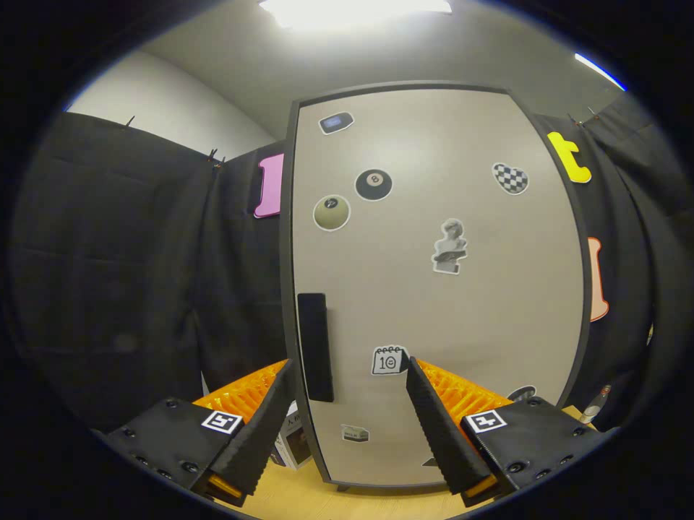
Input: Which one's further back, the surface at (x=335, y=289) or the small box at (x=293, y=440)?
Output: The small box at (x=293, y=440)
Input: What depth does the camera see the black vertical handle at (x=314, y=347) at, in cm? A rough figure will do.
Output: 25 cm
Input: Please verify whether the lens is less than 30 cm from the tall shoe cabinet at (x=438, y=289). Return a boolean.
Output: True
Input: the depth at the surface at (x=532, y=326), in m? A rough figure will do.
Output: 0.19 m
